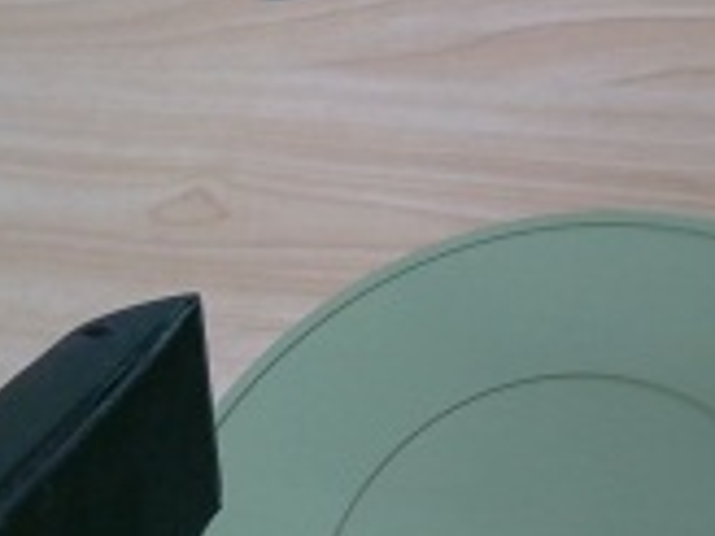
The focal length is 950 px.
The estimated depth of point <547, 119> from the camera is 214 mm.
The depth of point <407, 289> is 193 mm.
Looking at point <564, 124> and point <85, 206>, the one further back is point <85, 206>.
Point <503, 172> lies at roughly 209 mm from the camera.
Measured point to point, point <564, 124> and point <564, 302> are 52 mm apart.
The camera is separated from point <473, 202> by 207 mm.
